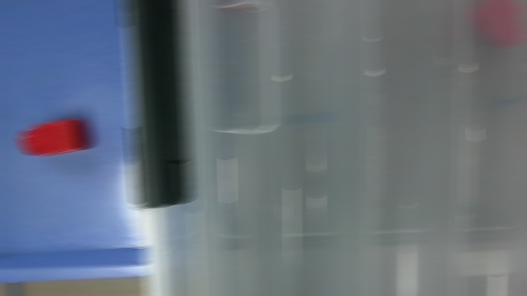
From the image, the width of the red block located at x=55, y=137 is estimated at 3.1 centimetres.
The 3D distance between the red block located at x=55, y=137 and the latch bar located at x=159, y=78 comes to 19.8 centimetres.
